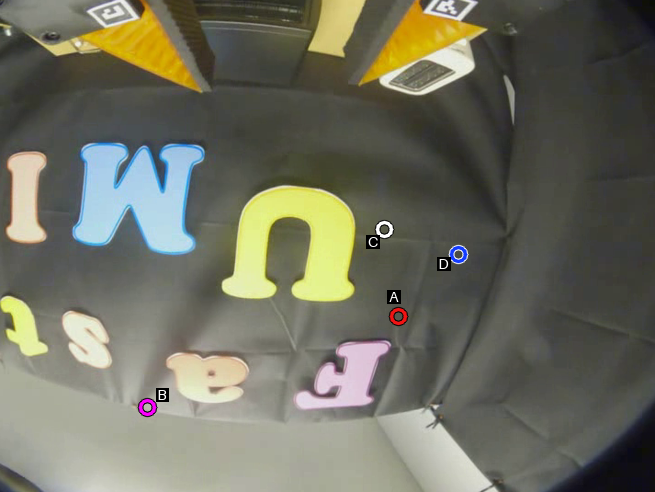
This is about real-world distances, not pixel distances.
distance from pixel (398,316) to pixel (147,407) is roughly 974 mm
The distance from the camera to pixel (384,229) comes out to 780 mm.
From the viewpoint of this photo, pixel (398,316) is 897 mm away.
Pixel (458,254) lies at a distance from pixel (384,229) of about 284 mm.
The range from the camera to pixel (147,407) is 783 mm.
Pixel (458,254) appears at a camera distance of 859 mm.
